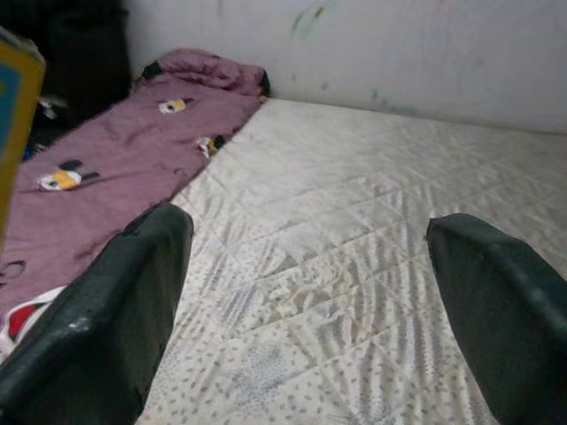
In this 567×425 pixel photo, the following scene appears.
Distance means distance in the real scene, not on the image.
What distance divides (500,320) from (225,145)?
1.03 m

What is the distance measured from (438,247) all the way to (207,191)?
795mm

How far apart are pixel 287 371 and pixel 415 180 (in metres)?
0.64

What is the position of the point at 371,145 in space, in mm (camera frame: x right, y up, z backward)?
(271, 192, -1109)

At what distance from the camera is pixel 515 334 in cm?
6.6

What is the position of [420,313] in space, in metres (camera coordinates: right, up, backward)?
(0.226, -0.175, -0.595)

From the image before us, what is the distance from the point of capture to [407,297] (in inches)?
24.49

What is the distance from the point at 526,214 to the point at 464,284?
36.72 inches

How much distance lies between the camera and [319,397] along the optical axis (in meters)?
0.47

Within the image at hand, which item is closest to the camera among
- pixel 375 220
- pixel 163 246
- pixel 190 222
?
pixel 163 246

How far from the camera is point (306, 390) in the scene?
1.583ft

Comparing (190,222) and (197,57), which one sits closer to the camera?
(190,222)

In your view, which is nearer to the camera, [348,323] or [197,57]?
[348,323]

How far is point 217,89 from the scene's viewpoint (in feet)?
4.33

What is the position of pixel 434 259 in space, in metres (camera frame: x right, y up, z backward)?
(0.043, -0.015, -0.102)

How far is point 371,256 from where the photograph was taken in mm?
702

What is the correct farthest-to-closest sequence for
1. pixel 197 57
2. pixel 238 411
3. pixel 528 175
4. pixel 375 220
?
pixel 197 57 → pixel 528 175 → pixel 375 220 → pixel 238 411

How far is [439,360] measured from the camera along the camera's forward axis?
1.726ft

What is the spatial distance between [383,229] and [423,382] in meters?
0.34

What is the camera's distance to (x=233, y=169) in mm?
947

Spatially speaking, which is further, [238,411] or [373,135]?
[373,135]

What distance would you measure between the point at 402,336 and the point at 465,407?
11.9cm

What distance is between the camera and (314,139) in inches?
44.25
